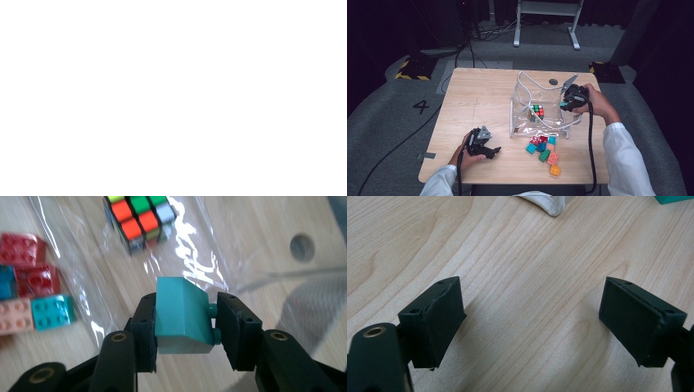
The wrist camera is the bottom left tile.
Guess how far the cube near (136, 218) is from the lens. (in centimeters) Approx. 16.5 cm
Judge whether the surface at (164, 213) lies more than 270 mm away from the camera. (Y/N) N
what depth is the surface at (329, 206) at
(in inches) Approx. 11.6 in
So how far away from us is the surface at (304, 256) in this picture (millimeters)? Approx. 280 mm
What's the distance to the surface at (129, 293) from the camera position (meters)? Approx. 0.217 m
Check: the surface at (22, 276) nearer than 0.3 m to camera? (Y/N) Y
